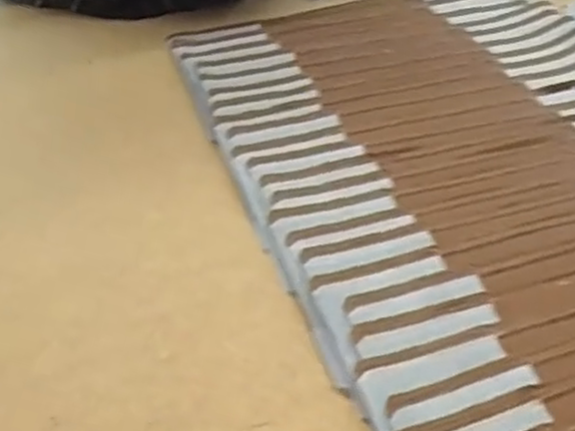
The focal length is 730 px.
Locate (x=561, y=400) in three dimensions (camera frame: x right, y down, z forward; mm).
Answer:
(173, 117, 484)

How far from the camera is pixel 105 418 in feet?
1.49

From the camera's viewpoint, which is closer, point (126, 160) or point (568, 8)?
point (126, 160)

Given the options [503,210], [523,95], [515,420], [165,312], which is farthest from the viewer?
[523,95]

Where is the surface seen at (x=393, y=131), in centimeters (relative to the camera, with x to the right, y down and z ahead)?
(9.7, -7.8, 66.9)

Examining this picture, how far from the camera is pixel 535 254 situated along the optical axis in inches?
22.91

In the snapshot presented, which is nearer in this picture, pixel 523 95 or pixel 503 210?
pixel 503 210

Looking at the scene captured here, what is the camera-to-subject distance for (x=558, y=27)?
2.571 feet

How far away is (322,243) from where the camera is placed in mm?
559

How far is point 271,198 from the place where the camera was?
1.952 ft

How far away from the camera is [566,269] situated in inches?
22.42

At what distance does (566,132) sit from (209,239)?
34.7cm

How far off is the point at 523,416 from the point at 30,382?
31.5cm

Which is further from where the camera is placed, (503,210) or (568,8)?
(568,8)

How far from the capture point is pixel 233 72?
710mm

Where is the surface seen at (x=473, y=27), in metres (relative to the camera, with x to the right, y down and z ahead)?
(0.202, -0.205, 0.794)

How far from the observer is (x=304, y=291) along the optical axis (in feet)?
1.76

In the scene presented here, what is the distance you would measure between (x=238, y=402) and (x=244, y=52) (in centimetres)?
39.2

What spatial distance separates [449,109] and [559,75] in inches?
5.10

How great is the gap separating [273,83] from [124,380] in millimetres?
343

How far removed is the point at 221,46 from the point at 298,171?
0.665ft

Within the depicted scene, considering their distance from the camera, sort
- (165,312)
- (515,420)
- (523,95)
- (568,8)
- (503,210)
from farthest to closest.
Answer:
(568,8), (523,95), (503,210), (165,312), (515,420)

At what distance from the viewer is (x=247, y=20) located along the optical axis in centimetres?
79.6
